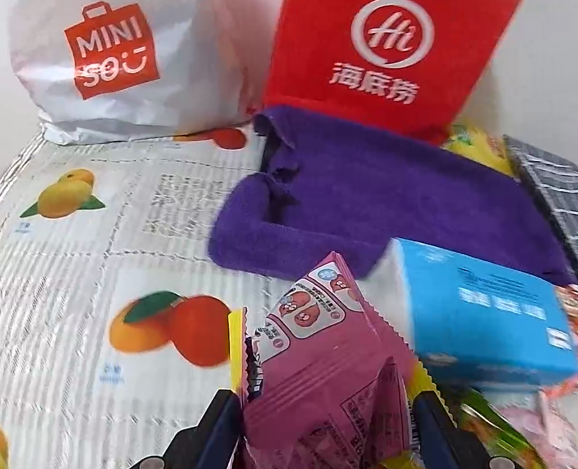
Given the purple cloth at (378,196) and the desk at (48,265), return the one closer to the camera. the desk
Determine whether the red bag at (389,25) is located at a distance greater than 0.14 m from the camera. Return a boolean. true
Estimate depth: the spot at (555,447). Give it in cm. 16.0 cm
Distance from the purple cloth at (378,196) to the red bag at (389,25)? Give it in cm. 18.9 cm
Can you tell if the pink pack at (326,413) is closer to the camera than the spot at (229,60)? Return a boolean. true
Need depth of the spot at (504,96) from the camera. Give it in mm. 468 mm
